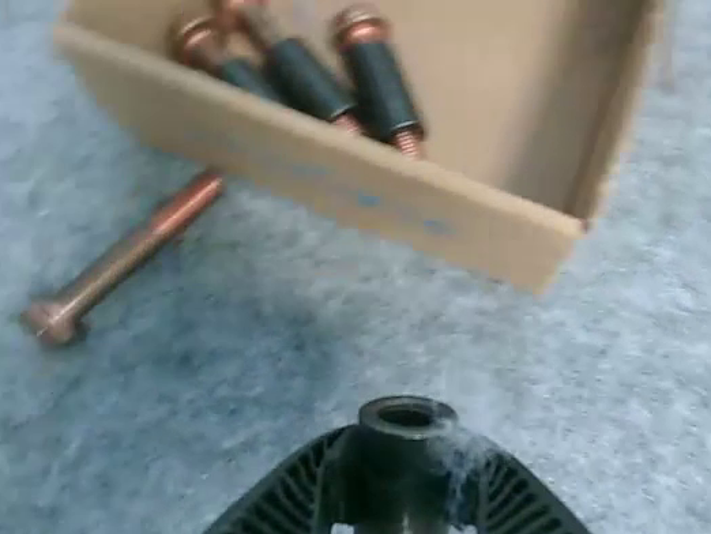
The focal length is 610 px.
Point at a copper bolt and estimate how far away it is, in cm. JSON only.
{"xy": [52, 319], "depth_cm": 18.2}
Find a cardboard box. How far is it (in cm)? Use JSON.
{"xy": [525, 89], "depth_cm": 22.1}
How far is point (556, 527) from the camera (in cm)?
9.7
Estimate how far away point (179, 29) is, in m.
0.20
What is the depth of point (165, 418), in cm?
18.8
